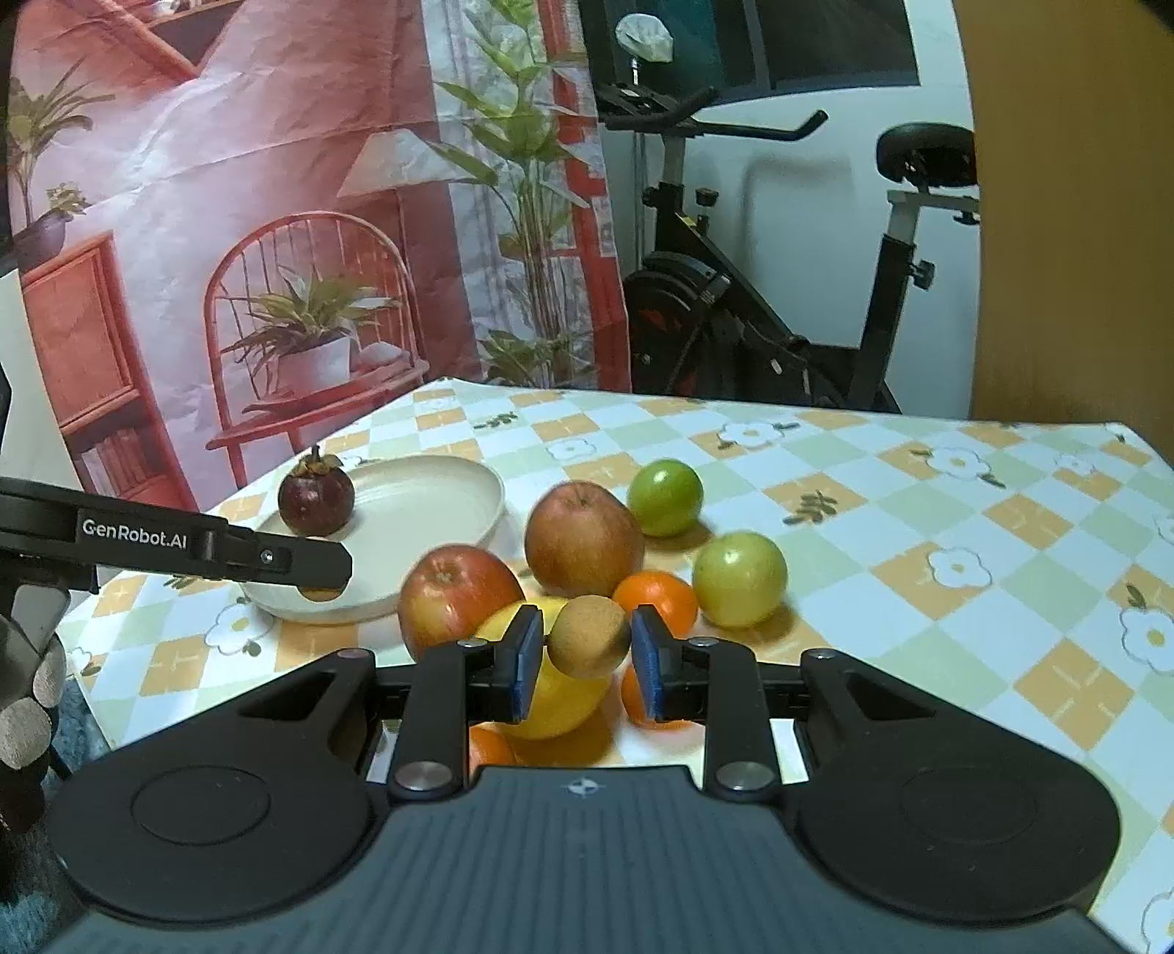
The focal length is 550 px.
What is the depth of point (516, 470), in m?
0.45
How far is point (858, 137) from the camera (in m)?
0.96
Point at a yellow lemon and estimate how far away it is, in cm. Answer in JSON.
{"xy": [564, 704], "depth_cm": 19.4}
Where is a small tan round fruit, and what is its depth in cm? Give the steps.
Pixel: (588, 641)
Endpoints: (571, 676), (610, 598)
Apparent size = √((610 - 571)² + (676 - 598)²) = 87 px
True size ≈ 2.2 cm
Depth = focal length × true size / apparent size = 550 × 2.2 / 87 = 13.9 cm
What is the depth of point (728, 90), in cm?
128.7
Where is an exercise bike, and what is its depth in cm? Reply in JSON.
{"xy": [703, 329], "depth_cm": 121.4}
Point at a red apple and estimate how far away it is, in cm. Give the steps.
Pixel: (458, 584)
Endpoints: (398, 620), (506, 565)
Apparent size = √((506 - 398)² + (620 - 565)²) = 121 px
True size ≈ 5.6 cm
Depth = focal length × true size / apparent size = 550 × 5.6 / 121 = 25.5 cm
